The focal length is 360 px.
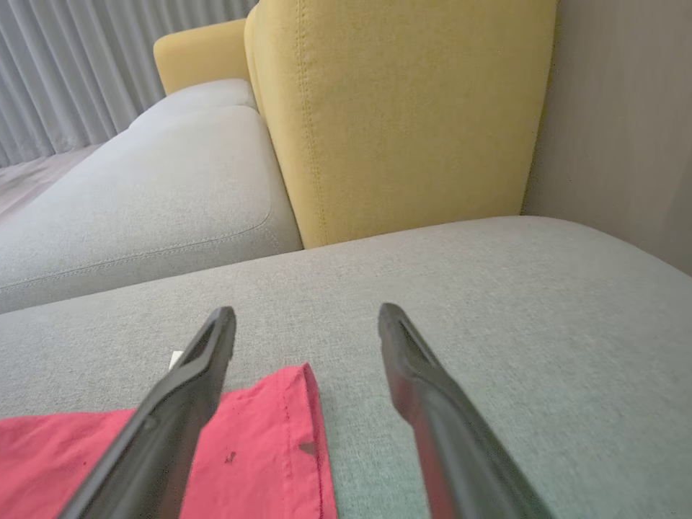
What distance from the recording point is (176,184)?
23.63 inches

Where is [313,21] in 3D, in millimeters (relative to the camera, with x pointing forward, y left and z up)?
(360, 32, 232)

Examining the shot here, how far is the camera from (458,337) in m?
0.230

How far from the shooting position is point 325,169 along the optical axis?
43.5cm

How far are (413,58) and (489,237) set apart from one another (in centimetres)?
19.6

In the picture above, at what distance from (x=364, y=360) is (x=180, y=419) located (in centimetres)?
15.8

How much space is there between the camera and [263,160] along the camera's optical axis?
0.757 m

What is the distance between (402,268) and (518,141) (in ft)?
0.879

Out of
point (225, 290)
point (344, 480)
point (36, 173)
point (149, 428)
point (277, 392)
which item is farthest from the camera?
point (36, 173)

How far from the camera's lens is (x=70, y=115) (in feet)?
9.721

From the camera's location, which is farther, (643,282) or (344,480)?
(643,282)

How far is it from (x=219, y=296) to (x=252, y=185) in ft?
1.190

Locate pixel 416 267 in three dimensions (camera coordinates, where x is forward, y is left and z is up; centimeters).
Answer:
(30.8, -5.8, -0.8)

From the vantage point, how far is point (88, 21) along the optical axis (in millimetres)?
2710

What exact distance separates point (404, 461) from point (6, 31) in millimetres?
4145

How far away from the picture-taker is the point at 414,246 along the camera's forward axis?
34.8 cm

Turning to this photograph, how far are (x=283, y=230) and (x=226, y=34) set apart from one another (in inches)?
93.03

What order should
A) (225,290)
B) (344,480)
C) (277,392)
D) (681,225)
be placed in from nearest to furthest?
(344,480), (277,392), (225,290), (681,225)

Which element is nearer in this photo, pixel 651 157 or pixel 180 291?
pixel 180 291

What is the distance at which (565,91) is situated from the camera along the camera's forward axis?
44.3cm

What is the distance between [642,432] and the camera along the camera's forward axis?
0.172 meters

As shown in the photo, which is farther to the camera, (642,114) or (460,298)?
(642,114)

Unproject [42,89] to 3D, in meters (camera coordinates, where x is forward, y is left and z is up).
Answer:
(2.822, 2.617, 1.488)
